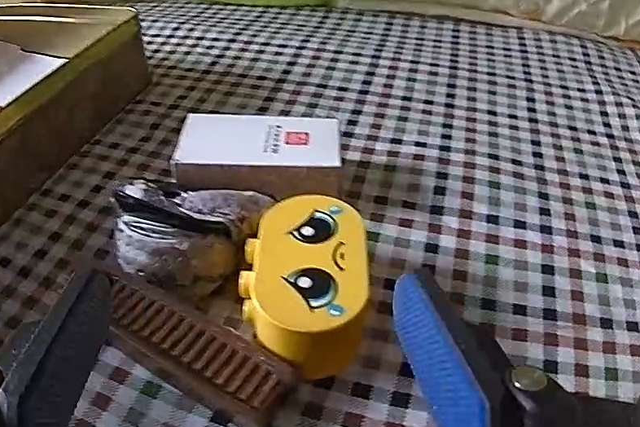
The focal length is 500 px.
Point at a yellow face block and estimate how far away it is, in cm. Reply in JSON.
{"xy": [310, 284], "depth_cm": 15.3}
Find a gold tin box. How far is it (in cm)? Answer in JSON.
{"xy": [17, 154], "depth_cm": 23.3}
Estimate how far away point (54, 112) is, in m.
0.255
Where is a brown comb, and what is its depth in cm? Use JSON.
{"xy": [196, 349], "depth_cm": 15.3}
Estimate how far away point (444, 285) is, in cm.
18.4
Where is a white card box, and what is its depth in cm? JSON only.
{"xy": [257, 146], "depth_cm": 22.6}
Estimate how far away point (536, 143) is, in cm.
25.2
